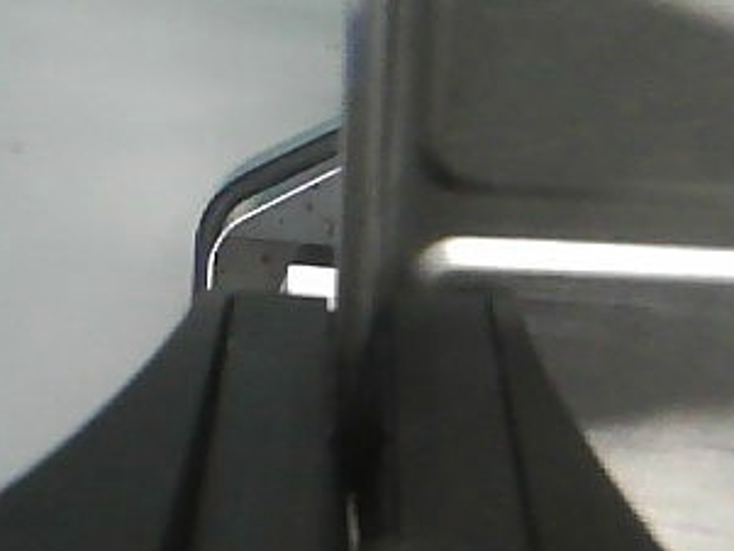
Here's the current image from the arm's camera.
<question>What's the camera's distance to the spot at pixel (337,537) in centimetres?</question>
<answer>That's 9.4 cm.</answer>
<question>Quick one: depth of the spot at pixel (218,430) in centimetres?</question>
<answer>Close to 10.4 cm.</answer>
<question>How far into the scene is the spot at pixel (491,415), counting from the camera in centimetres?</question>
<answer>Close to 10.4 cm.</answer>
<question>How far does the spot at pixel (564,544) lie from the point of view of this shot in centimetres?</question>
<answer>Depth: 8.8 cm.</answer>
<question>What's the distance to the spot at pixel (508,198) from the camera position in centimetres?</question>
<answer>About 14.1 cm.</answer>
<question>Need to know how much deeper the spot at pixel (123,130) is than the spot at pixel (157,437). (in centimetres)</question>
<answer>About 89.6 cm.</answer>
<question>The spot at pixel (123,130) and the spot at pixel (157,437): distance in centimetres?</question>
<answer>They're about 92.5 cm apart.</answer>
